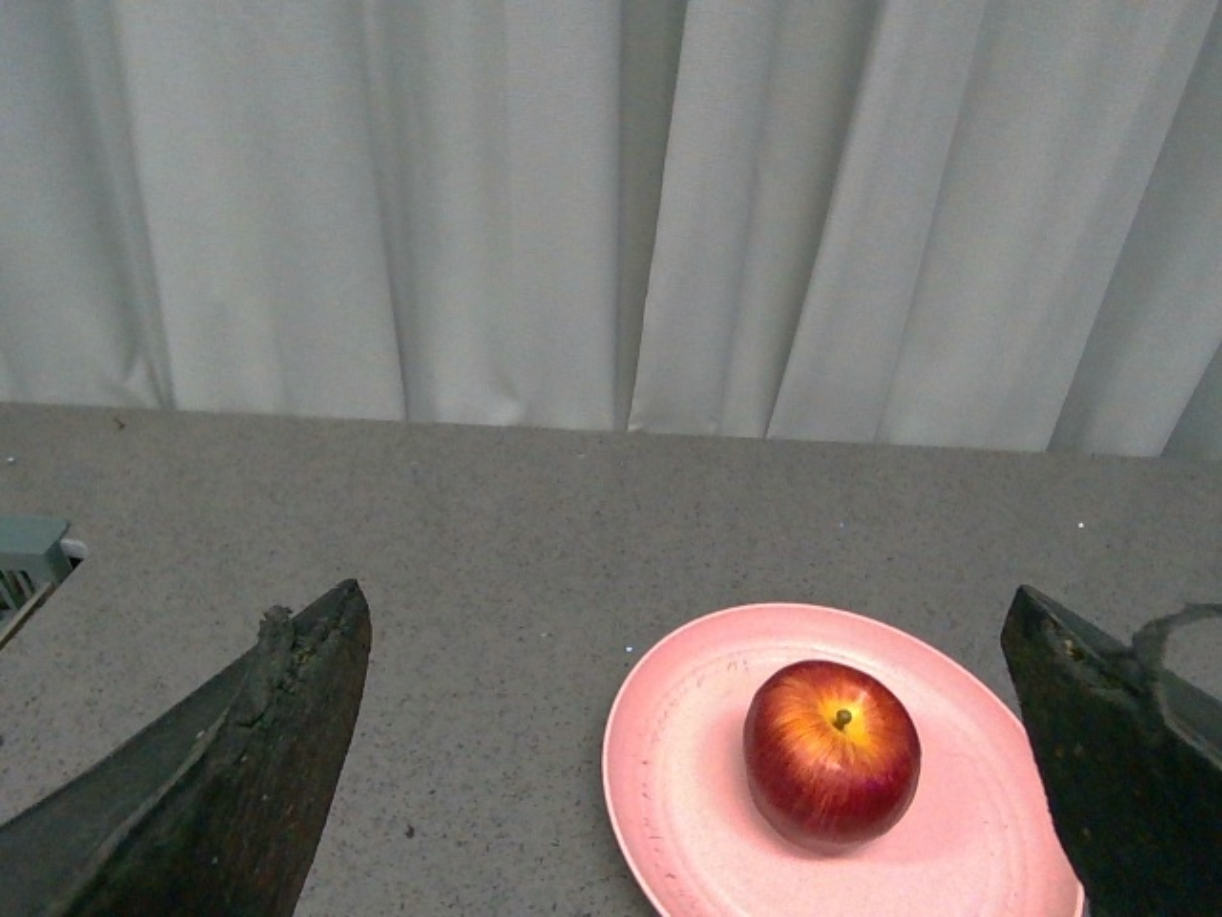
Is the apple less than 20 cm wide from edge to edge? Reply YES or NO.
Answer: YES
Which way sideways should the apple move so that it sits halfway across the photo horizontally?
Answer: Left
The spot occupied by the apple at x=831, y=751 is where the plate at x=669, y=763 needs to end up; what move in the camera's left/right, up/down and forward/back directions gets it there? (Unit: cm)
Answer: 6.6 cm right, then 3.0 cm up, then 6.5 cm back
